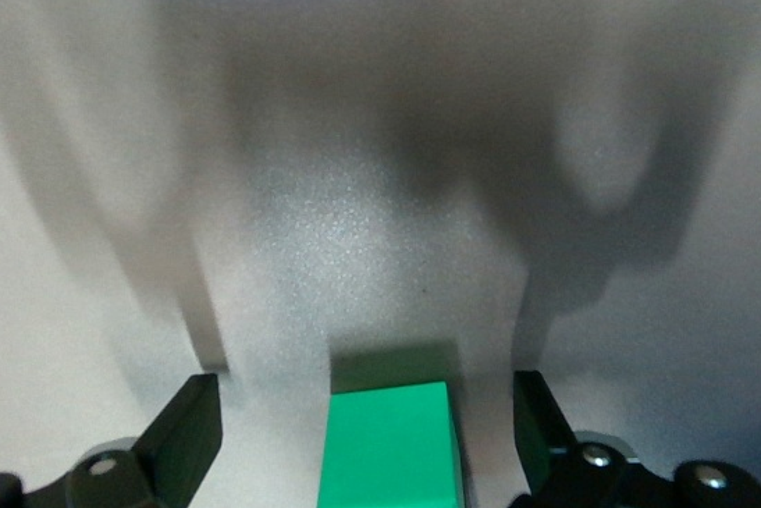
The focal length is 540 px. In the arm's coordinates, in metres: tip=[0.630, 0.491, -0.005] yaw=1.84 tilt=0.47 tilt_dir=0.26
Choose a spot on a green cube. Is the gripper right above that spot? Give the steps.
Green cube: pixel (391, 464)
Spot straight below the gripper: (367, 384)
Error right in the image: about 0.007 m
Error up in the image: about 0.004 m
Image right, in the arm's axes = (cos(yaw), sin(yaw)) = (cos(1.84), sin(1.84)) = (-0.266, 0.964)
Image up, in the arm's axes = (-sin(yaw), cos(yaw)) = (-0.964, -0.266)
Move = error right * image right + error up * image up = 0.007 * (-0.266, 0.964) + 0.004 * (-0.964, -0.266) = (-0.006, 0.006) m
Goal = tip + move = (0.630, 0.491) + (-0.006, 0.006) = (0.624, 0.497) m
Length of the move = sqrt((-0.006)^2 + 0.006^2) = 0.008 m
Lined up (within 0.02 m)? 0.008 < 0.02, so yes
